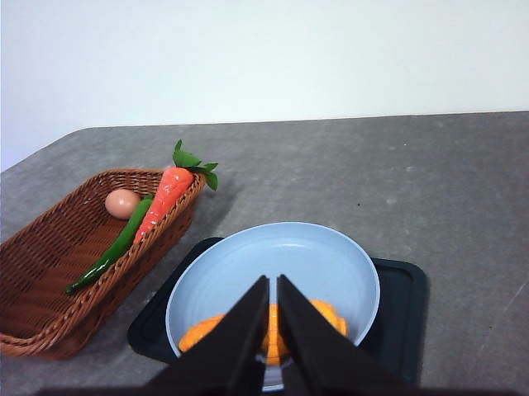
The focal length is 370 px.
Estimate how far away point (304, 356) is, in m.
0.074
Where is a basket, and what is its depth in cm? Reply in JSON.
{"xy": [58, 330], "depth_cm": 31.5}
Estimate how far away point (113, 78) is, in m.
0.863
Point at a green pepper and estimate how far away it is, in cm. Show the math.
Position in the image: (121, 243)
Opposite edges: (80, 288), (149, 207)
Span in pixels = √((149 - 80)² + (288 - 207)²) = 106 px
Physical span ≈ 12.3 cm
Distance = focal length · physical span / span in pixels = 370 · 12.3 / 106 = 42.9 cm
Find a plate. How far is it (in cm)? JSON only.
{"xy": [327, 266], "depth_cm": 38.1}
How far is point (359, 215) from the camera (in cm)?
46.4
